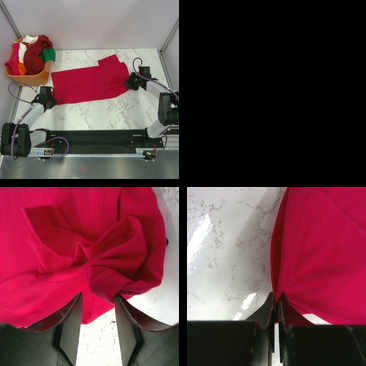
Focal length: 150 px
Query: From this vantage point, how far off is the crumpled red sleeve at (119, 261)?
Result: Around 14.7 cm.
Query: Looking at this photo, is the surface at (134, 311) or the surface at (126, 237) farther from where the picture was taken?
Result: The surface at (126, 237), it's more distant.
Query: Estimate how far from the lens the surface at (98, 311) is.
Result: Looks like 21.2 cm.
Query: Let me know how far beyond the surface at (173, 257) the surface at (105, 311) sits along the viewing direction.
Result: Looks like 6.4 cm.
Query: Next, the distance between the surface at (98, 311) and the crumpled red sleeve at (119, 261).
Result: Somewhere around 9.4 cm.
